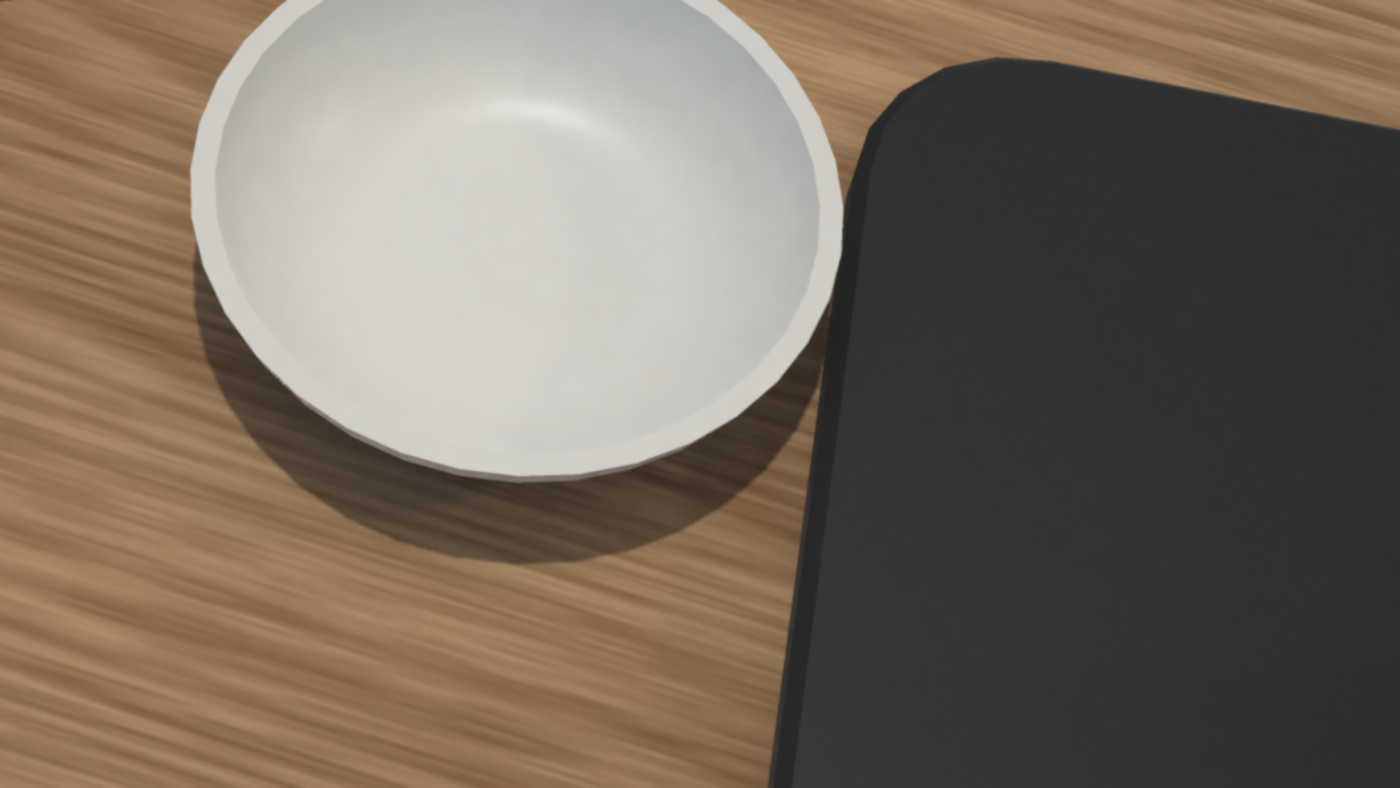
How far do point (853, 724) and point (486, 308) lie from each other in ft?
0.243

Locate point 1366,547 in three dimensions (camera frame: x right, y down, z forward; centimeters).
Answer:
(8.5, 1.9, 34.8)

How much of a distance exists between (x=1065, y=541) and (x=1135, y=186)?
5.7 centimetres

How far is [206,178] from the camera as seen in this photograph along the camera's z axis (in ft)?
1.111

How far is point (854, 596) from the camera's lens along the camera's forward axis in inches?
13.16

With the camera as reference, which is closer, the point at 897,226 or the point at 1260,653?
the point at 1260,653

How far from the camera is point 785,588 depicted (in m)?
0.345

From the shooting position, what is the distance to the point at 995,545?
0.341 meters

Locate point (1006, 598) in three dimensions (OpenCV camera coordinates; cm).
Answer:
(3.8, 2.5, 33.7)

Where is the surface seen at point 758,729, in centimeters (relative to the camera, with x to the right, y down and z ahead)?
(0.7, 4.1, 33.5)

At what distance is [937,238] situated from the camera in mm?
363

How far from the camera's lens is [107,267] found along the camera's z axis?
1.164 feet

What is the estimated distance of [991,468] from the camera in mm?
346

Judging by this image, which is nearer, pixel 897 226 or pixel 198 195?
pixel 198 195

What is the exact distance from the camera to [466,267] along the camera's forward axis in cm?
35.7

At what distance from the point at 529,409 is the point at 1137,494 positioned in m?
0.078

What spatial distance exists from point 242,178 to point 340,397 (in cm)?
3.8

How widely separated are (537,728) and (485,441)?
0.036 m

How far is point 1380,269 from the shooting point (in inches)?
14.58

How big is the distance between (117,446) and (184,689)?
0.034m
